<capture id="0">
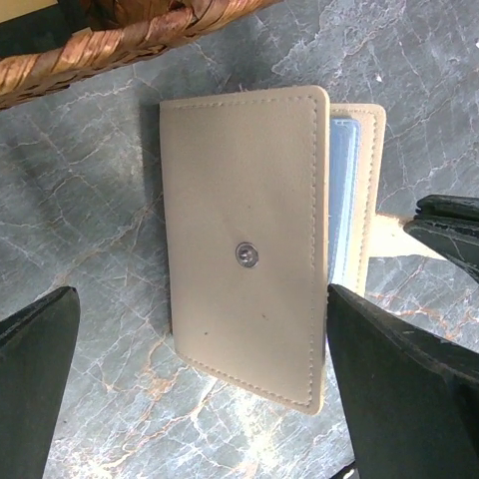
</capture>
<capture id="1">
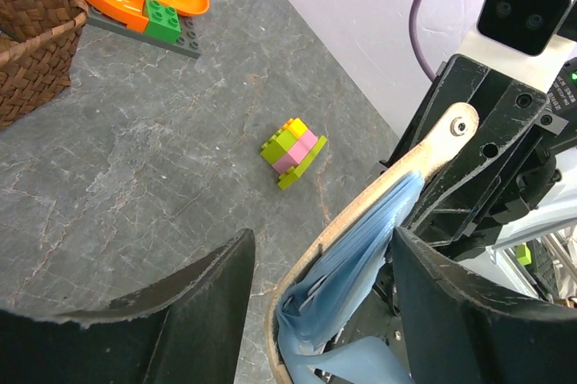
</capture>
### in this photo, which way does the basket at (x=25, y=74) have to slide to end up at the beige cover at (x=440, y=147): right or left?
right

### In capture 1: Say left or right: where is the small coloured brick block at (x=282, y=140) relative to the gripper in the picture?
left

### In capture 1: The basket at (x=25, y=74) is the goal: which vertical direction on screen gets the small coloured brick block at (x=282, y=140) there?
up

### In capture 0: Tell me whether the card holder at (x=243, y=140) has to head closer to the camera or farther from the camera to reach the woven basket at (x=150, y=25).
closer

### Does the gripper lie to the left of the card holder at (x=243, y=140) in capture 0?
yes

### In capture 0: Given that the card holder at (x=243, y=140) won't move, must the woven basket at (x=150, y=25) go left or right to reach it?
right

